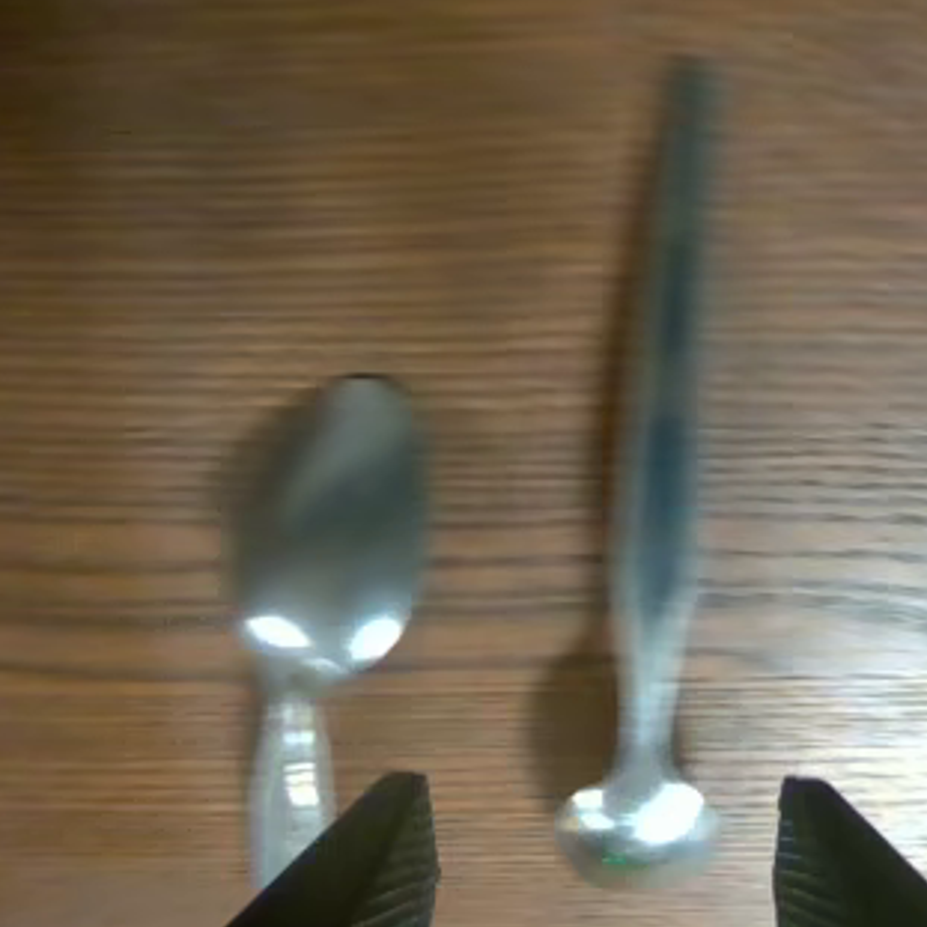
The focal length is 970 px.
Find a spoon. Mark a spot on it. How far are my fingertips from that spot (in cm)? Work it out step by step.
Where the fingertips would meet: pixel (591, 822), depth ≈ 9.5 cm
Spoon: pixel (335, 505), depth ≈ 14.8 cm
Forward = object depth - fingertip depth = 14.8 - 9.5 = 5.3 cm
Right of the fingertips ≈ -3.9 cm
Down from the fingertips ≈ -2.9 cm
Distance = √(forward² + right² + down²) = √(5.3² + (-3.9)² + (-2.9)²) = 7.2 cm
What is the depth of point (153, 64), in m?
0.13
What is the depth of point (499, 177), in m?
0.13
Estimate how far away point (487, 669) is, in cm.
16.0
